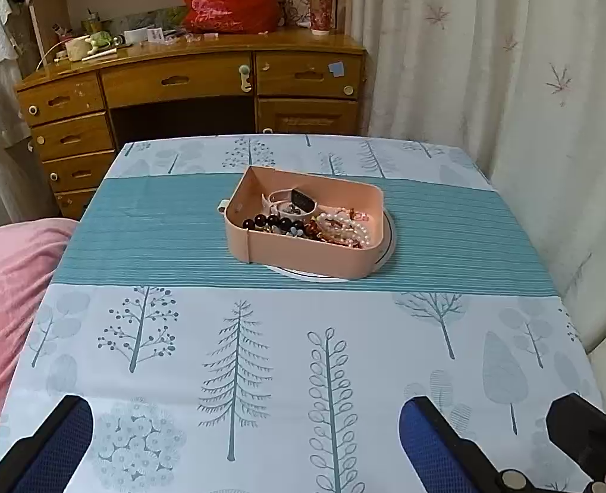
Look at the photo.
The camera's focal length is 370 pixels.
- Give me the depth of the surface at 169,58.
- That's 972 mm.
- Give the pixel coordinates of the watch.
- 298,200
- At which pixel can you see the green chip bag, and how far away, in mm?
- I can't see the green chip bag here.
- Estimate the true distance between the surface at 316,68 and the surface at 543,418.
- I get 1074 mm.
